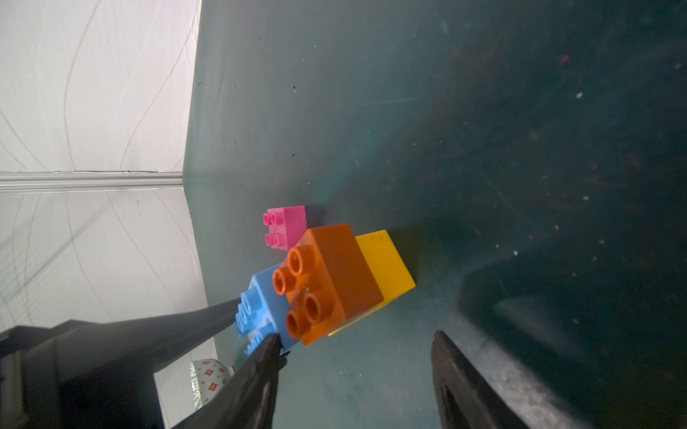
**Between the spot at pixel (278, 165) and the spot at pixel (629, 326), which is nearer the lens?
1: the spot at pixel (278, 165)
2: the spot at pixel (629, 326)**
2

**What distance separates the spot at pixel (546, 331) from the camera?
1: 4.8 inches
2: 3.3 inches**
2

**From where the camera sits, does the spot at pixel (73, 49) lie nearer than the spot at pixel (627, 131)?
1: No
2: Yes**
1

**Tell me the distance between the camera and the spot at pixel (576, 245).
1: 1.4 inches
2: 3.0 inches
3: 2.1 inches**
2

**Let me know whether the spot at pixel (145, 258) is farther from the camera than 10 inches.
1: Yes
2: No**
1

